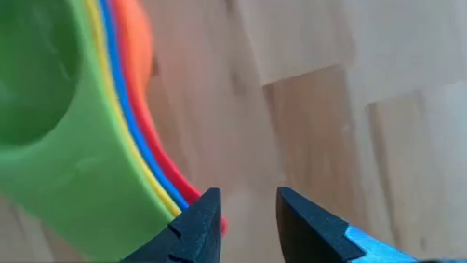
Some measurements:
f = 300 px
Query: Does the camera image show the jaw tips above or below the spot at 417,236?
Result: above
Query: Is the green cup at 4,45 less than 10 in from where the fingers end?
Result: yes
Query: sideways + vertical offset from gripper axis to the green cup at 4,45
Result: 4.6 in to the left, then 2.0 in up
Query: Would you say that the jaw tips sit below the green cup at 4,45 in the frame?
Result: yes
